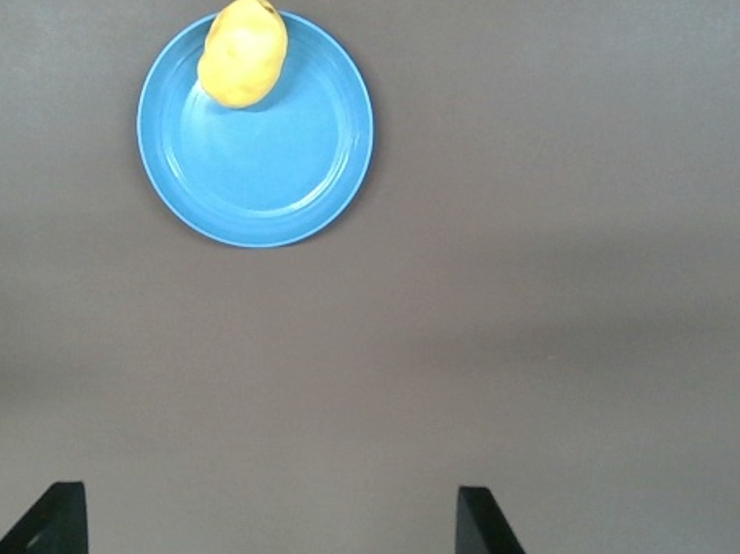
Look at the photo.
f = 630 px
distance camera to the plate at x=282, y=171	548 millimetres
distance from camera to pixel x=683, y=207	589 millimetres
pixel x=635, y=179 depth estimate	579 millimetres
